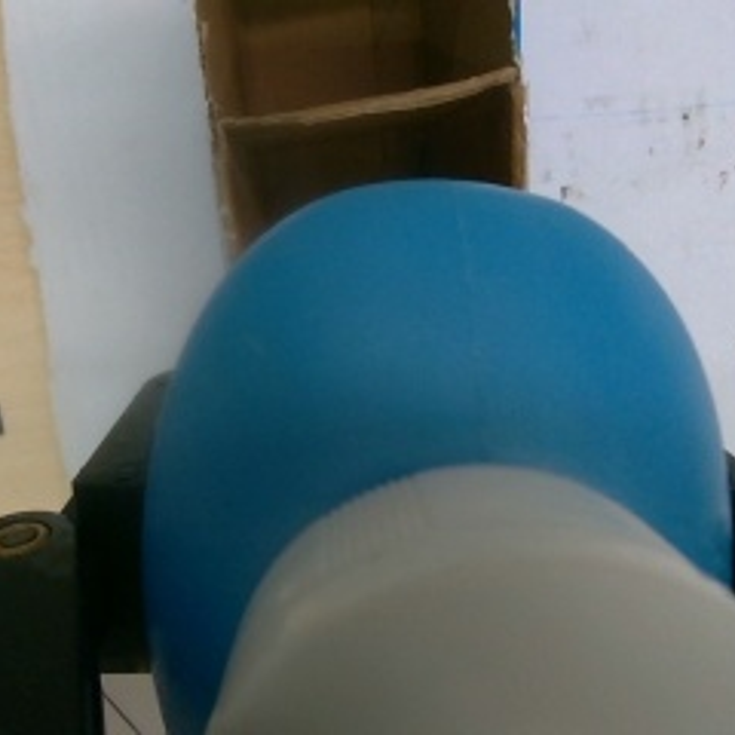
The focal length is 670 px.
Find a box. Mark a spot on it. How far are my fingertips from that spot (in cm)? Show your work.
Where the fingertips would meet: pixel (379, 413), depth ~ 11.4 cm
Box: pixel (310, 124), depth ~ 21.8 cm
Forward = object depth - fingertip depth = 21.8 - 11.4 = 10.4 cm
Right of the fingertips ~ -1.3 cm
Down from the fingertips ~ -8.8 cm
Total distance = sqrt(forward**2 + right**2 + down**2) = sqrt(10.4**2 + (-1.3)**2 + (-8.8)**2) = 13.7 cm
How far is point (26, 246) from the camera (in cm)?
40.7
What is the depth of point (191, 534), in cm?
8.1
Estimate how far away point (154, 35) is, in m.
0.37
